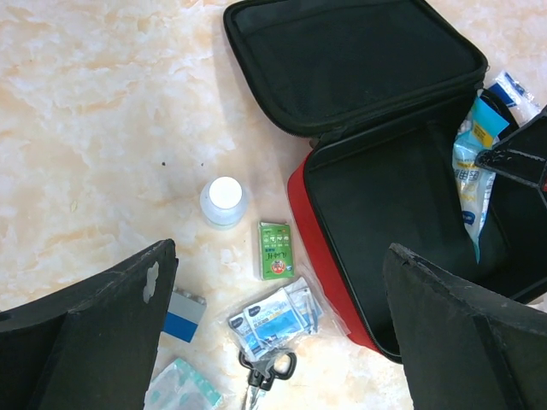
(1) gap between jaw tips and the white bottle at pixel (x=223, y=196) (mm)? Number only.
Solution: 181
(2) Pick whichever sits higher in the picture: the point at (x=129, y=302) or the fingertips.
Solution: the fingertips
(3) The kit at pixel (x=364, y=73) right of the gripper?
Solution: yes
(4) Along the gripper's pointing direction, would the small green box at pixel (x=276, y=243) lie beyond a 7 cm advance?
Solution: yes
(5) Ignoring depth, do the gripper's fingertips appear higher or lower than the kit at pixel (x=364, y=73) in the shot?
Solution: lower
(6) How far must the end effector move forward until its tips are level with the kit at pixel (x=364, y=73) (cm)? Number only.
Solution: 27.8
